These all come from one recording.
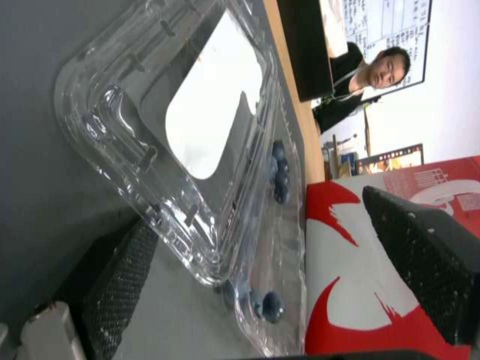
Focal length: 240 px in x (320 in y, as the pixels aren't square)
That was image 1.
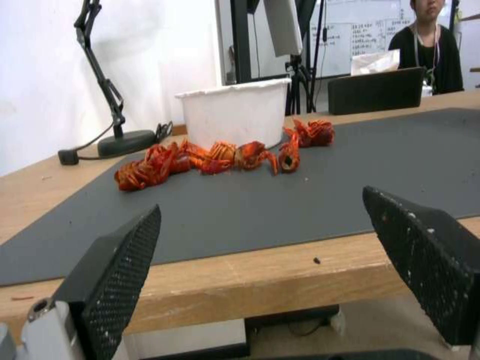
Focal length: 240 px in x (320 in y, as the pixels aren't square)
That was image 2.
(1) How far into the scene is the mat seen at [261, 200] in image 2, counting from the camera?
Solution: It's roughly 26 cm from the lens.
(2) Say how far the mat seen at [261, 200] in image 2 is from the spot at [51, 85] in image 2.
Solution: Estimated: 84 cm.
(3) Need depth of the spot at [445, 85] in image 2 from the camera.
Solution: 175 cm.
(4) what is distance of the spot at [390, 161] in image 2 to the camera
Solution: Approximately 31 cm.
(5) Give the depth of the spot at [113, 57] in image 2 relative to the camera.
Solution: It's about 75 cm away.
